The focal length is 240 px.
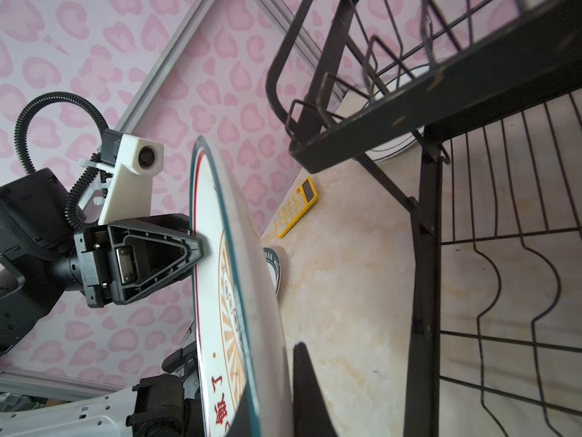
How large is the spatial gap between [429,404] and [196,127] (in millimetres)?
647

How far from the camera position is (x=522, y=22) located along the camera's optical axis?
0.068 m

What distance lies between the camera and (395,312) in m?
0.310

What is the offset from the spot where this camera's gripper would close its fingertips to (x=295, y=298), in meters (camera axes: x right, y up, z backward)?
(0.014, -0.088, -0.356)

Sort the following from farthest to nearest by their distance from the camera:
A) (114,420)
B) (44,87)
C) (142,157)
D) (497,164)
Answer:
(44,87) > (114,420) > (497,164) > (142,157)

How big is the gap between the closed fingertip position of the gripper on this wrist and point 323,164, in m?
0.089

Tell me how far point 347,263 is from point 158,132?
1.700 feet

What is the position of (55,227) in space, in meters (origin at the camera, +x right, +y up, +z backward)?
(-0.231, -0.008, -0.227)

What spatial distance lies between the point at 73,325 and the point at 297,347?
756 mm

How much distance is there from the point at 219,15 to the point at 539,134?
0.645 meters

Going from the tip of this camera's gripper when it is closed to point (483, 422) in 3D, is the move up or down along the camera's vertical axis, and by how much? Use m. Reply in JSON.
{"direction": "down", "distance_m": 0.105}

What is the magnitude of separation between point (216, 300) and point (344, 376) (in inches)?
8.77

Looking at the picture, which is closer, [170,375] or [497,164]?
[497,164]

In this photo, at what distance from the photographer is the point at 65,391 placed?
57.0cm

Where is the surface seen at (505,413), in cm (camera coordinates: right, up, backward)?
(16.5, -14.1, -19.5)

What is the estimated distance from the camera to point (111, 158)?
217 millimetres

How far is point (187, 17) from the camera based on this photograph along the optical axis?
0.521 meters

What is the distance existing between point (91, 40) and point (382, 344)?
74.0 cm

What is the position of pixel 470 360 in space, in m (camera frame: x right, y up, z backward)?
(0.165, -0.122, -0.232)

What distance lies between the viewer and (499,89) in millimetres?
82

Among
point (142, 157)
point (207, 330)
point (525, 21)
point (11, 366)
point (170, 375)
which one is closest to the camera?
point (525, 21)

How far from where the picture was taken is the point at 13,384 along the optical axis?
516mm

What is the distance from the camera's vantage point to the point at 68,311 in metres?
0.564

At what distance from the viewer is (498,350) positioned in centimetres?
21.7

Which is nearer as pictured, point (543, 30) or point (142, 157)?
point (543, 30)

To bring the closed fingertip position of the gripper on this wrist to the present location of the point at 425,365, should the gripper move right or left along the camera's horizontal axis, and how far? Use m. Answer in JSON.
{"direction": "right", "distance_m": 0.119}
